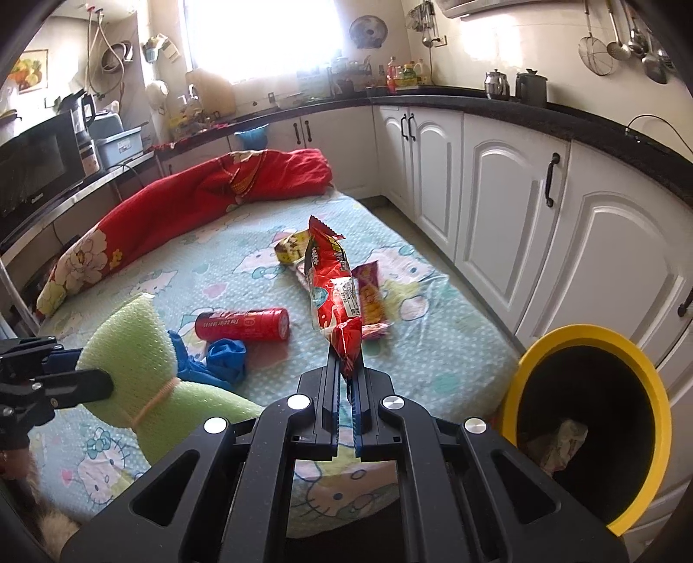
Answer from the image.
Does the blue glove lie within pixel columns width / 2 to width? No.
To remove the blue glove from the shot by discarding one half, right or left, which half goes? Left.
